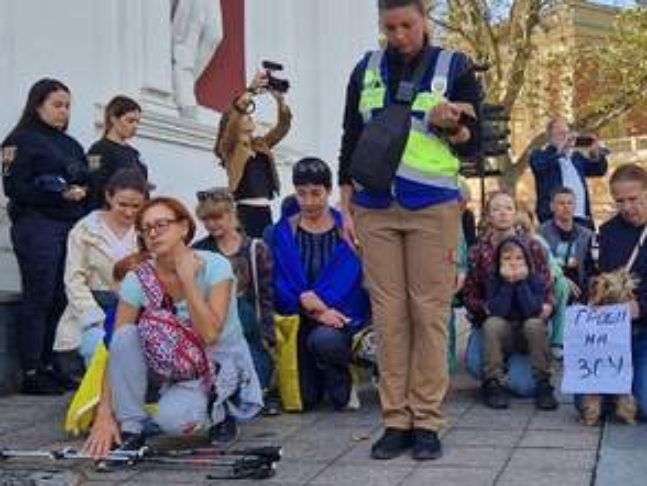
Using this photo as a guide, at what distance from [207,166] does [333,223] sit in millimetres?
3766

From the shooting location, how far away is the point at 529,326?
608cm

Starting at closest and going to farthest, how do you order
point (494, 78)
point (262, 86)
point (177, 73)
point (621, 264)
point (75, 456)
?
point (75, 456)
point (621, 264)
point (262, 86)
point (177, 73)
point (494, 78)

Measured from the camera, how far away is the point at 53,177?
6.30m

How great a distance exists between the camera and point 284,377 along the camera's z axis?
5.94 metres

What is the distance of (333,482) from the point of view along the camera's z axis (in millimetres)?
4161

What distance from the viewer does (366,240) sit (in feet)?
15.4

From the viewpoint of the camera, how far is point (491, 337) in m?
6.12

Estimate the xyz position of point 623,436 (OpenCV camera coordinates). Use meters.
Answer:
(1.52, 0.99, 4.97)

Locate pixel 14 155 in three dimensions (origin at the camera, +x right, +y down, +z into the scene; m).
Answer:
(-1.84, -0.53, 6.32)

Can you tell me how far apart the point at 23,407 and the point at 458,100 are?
318 cm

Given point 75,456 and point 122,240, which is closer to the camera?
point 75,456

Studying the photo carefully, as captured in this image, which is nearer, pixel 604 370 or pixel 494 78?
pixel 604 370

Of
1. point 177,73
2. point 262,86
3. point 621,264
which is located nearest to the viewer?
point 621,264

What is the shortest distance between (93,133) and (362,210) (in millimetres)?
3671

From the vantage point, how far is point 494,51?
26.0m

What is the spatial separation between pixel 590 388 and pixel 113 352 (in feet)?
8.16

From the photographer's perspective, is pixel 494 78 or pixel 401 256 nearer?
pixel 401 256

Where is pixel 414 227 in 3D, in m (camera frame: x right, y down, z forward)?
(0.42, -0.07, 4.60)

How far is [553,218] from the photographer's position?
8.45 m

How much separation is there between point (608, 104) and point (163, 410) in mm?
22572

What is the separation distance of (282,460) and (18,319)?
8.62 ft

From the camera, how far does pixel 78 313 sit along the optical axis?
19.7 feet
